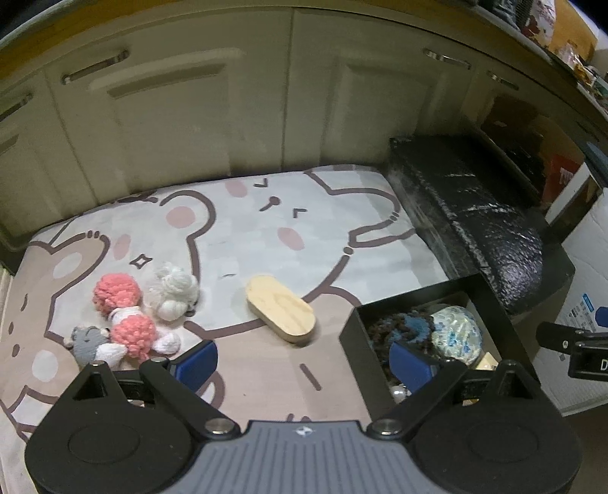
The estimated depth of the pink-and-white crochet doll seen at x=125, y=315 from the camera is 0.27 meters.
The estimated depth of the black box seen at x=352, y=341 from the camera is 0.28 meters.
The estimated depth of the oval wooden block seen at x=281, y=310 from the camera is 0.31 meters.
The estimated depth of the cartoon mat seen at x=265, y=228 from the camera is 0.39 meters.
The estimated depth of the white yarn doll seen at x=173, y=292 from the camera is 0.30 meters.
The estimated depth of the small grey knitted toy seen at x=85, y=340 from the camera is 0.24 meters.
